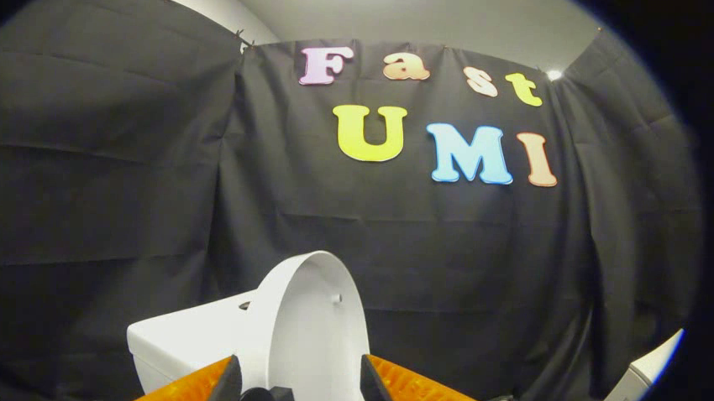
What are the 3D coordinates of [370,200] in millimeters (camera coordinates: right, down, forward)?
(51, 1, 1064)

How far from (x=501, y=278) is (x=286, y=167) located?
100.3cm

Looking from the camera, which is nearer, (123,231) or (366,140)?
(123,231)

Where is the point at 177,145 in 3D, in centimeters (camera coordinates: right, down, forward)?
(-64.8, -26.9, 85.7)

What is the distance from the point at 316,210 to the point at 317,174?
0.168m

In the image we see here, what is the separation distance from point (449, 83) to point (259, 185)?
1.118m

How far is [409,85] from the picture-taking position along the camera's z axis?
1269 millimetres

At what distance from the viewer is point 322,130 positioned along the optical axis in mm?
1163

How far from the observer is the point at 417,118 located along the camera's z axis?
3.909 ft

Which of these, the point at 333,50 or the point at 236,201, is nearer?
the point at 236,201

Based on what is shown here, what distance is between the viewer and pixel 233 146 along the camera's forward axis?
3.546 feet

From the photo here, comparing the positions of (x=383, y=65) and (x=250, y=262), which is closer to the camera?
(x=250, y=262)

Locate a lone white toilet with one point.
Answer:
(197, 344)

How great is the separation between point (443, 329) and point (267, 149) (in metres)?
1.074

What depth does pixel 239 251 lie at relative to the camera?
0.943m

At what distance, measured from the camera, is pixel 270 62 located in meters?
1.268

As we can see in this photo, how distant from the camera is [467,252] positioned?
38.57 inches

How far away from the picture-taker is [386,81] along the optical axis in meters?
1.279
